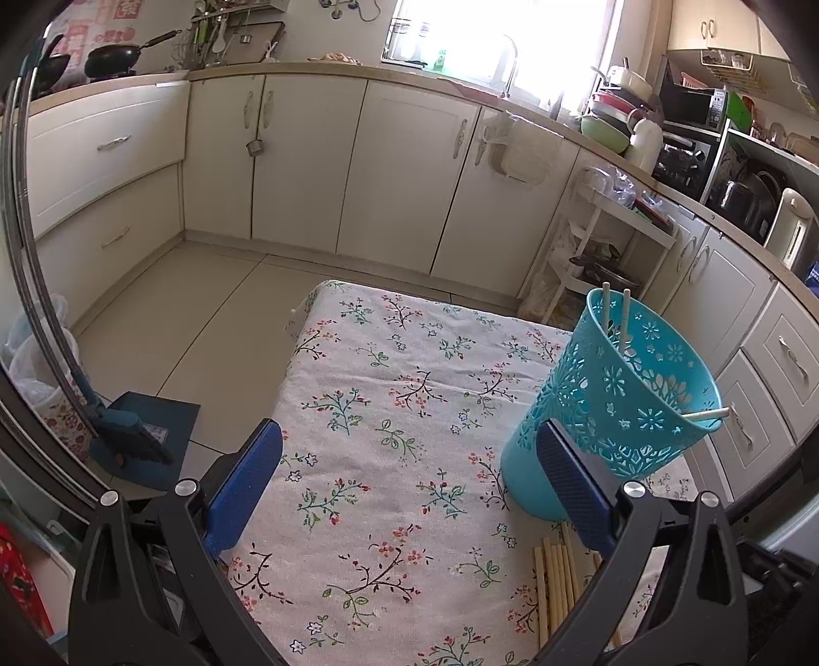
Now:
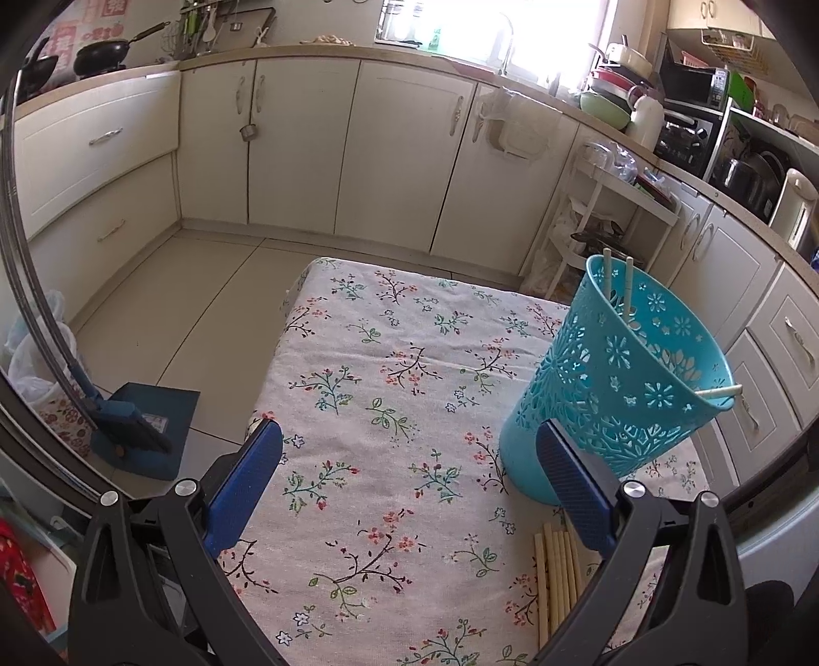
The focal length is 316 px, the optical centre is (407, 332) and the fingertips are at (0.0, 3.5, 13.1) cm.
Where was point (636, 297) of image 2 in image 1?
[631, 327]
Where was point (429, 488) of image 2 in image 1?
[435, 505]
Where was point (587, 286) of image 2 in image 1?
[587, 319]
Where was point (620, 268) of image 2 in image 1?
[617, 299]
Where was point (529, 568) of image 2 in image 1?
[530, 580]
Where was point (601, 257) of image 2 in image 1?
[600, 290]
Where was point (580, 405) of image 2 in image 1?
[579, 428]
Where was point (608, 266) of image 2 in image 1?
[606, 298]
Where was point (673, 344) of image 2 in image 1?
[666, 369]
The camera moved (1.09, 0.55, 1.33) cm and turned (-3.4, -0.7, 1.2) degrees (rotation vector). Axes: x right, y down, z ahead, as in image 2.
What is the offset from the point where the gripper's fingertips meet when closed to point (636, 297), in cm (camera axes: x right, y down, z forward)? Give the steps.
Same point in image 1: (631, 327)
Lens distortion: too large to triangulate
Depth ≈ 19.5 cm
Right of the camera ≈ 17.6 cm
Down from the camera ≈ -2.7 cm
From the fingertips = (right, down, depth) - fingertips = (17.6, -2.7, 19.5) - (0.0, 3.5, 13.1) = (17.6, -6.2, 6.4) cm
Between the fingers? no
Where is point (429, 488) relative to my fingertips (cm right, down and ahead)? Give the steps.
Same point in image 1: (435, 505)
Lens distortion: too large to triangulate
Depth ≈ 20.3 cm
Right of the camera ≈ 1.5 cm
Down from the camera ≈ 11.0 cm
From the fingertips = (right, down, depth) - fingertips = (1.5, 11.0, 20.3) - (0.0, 3.5, 13.1) = (1.5, 7.5, 7.2) cm
Between the fingers? no
